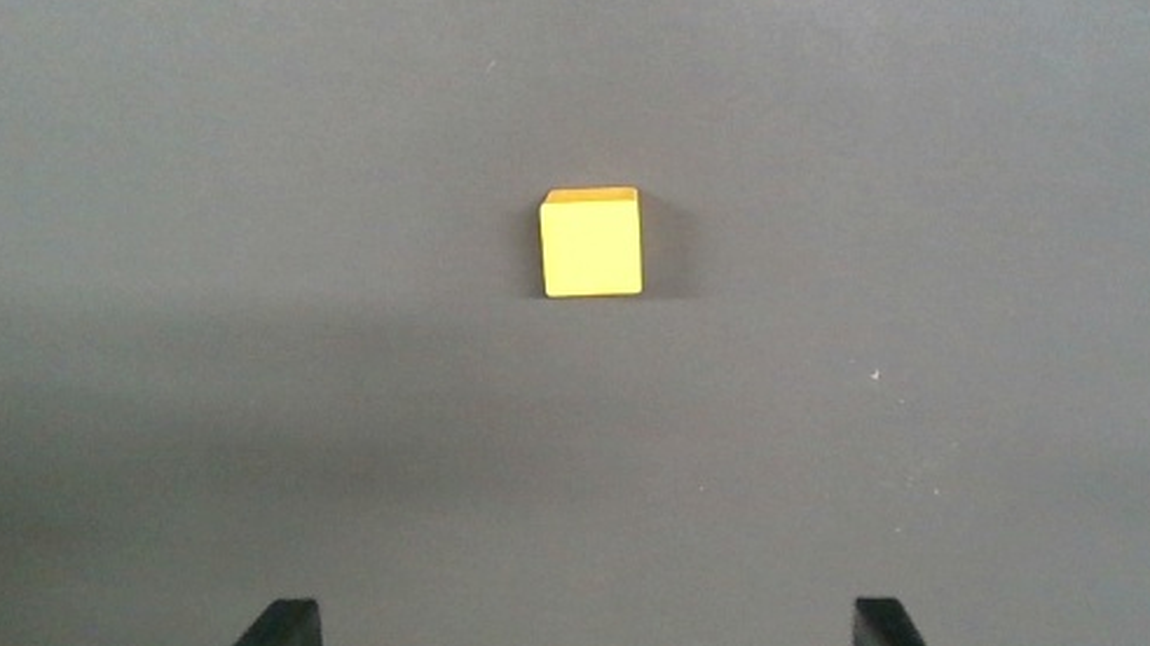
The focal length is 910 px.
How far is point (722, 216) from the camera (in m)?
0.518
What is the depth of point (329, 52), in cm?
49.5
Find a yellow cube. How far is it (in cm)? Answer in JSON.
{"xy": [589, 225], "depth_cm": 47.0}
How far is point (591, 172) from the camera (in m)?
0.512
